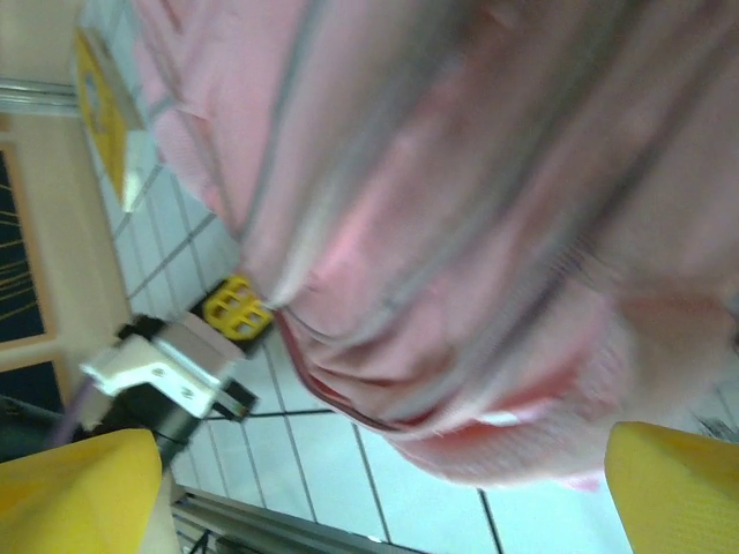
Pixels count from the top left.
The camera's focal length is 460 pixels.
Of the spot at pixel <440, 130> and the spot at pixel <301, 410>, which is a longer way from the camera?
the spot at pixel <301, 410>
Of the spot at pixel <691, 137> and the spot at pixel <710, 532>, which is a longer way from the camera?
the spot at pixel <691, 137>
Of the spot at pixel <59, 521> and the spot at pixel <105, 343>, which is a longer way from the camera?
the spot at pixel <105, 343>
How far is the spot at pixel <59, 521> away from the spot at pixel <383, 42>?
about 147 millimetres
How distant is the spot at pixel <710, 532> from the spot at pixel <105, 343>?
about 838 millimetres
